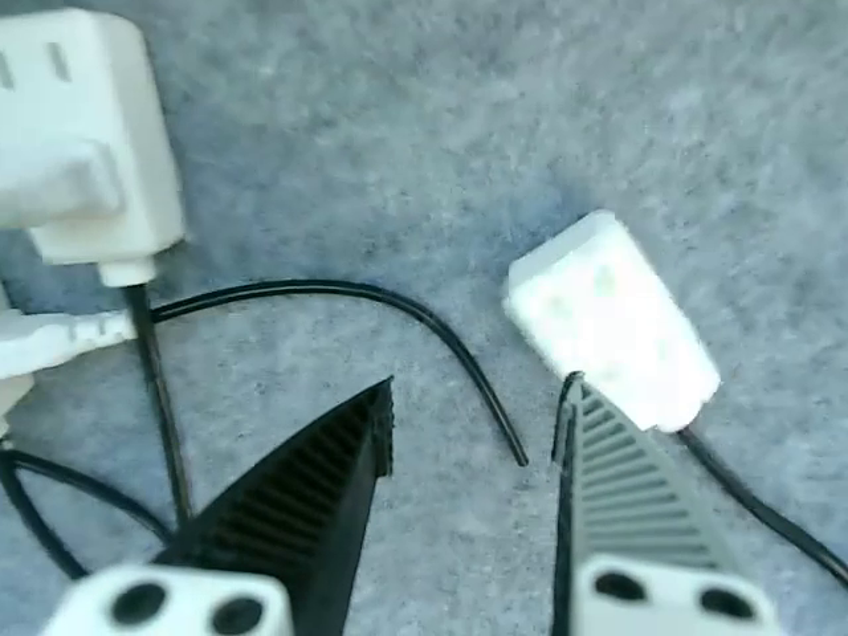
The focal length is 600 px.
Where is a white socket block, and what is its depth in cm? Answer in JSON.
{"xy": [610, 319], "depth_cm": 13.4}
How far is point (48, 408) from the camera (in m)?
0.172
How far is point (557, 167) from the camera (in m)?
0.134
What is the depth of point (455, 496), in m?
0.178
